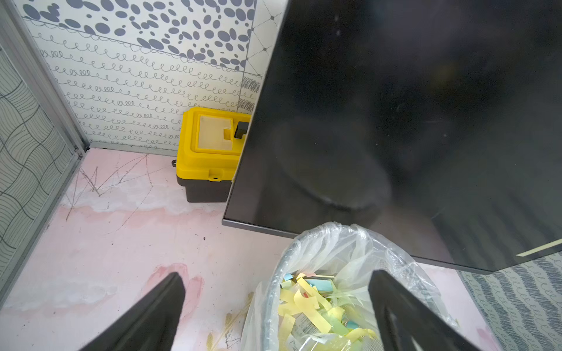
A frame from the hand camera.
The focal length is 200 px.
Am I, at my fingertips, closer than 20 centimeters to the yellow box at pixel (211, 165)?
no

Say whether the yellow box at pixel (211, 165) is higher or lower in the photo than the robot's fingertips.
higher

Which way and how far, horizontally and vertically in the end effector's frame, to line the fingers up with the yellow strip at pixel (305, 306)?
right 4.8 centimeters, down 25.9 centimeters

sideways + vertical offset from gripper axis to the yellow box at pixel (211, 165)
left 13.3 centimeters, down 8.2 centimeters

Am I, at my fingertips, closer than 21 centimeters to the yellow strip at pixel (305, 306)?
no

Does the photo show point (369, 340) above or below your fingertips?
below

